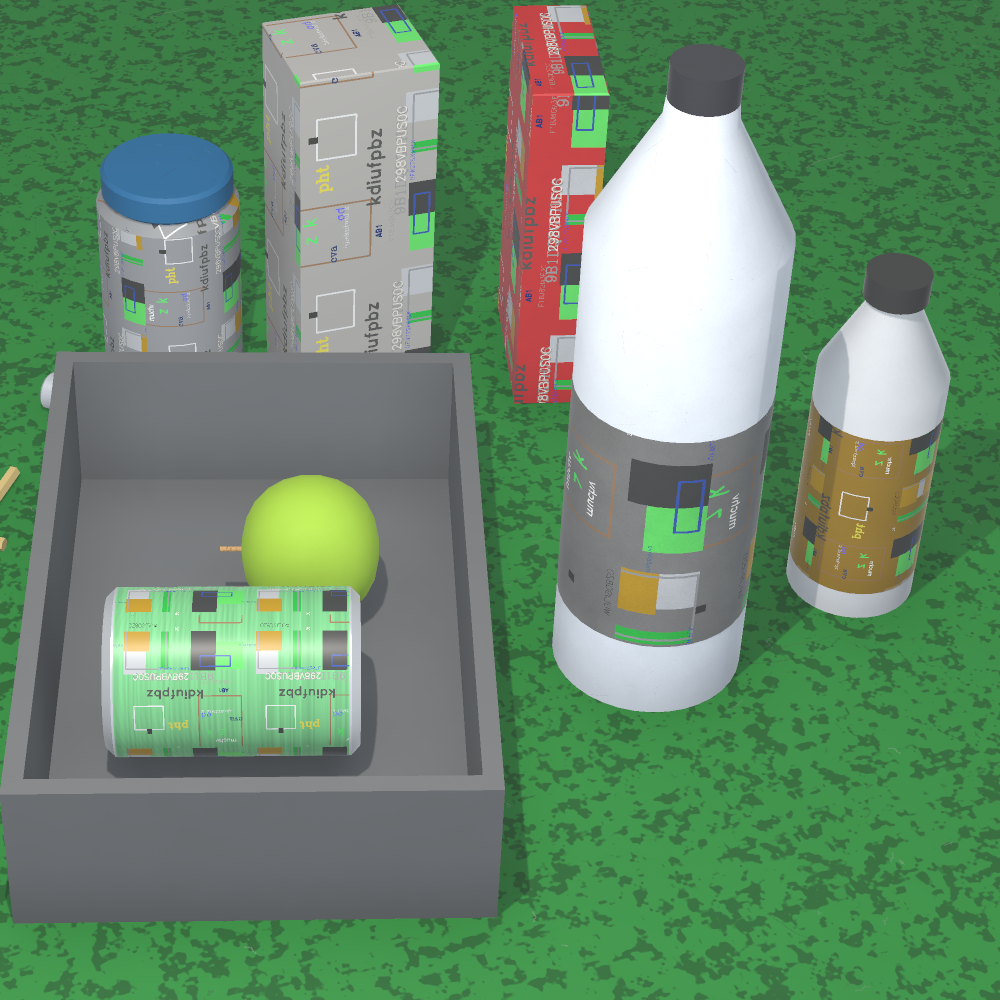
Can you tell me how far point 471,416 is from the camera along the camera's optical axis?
4.064 feet

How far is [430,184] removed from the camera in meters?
1.29

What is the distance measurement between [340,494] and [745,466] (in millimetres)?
195

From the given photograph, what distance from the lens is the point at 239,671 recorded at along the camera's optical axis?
3.634 ft

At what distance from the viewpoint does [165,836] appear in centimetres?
105.1

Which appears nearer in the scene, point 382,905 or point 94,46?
point 382,905

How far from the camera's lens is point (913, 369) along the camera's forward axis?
3.846ft

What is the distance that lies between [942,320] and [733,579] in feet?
1.15

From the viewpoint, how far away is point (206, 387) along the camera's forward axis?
1.27m

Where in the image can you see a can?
[231,671]

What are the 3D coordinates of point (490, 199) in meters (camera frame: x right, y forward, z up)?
(-0.006, 1.529, 0.176)

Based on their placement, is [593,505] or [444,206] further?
[444,206]

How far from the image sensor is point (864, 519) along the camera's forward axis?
1.21 m

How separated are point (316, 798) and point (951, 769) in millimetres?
305

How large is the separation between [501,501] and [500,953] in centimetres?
29.8

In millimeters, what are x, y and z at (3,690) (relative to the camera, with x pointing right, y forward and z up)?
(-225, 1186, -86)

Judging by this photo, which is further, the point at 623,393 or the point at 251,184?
the point at 251,184

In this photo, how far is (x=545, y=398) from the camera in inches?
54.04
